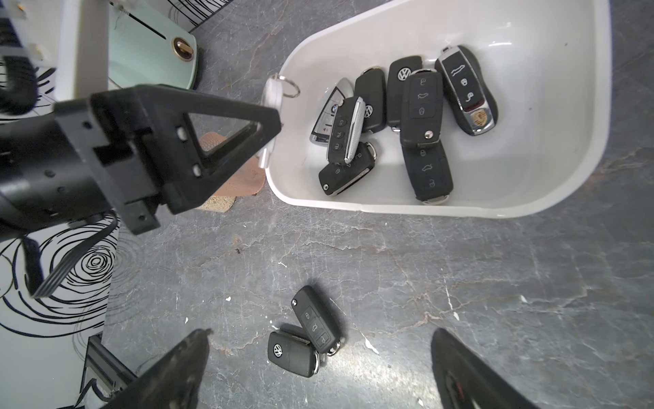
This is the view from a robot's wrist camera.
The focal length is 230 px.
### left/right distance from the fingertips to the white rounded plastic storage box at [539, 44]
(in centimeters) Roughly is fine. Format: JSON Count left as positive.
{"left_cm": -16}

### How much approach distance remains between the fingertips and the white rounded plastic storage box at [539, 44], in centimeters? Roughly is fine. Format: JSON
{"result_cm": 14}

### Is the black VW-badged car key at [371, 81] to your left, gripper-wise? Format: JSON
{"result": false}

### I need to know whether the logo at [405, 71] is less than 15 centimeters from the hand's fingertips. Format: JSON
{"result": false}

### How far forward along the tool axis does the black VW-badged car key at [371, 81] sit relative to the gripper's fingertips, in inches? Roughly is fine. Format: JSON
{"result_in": 8}

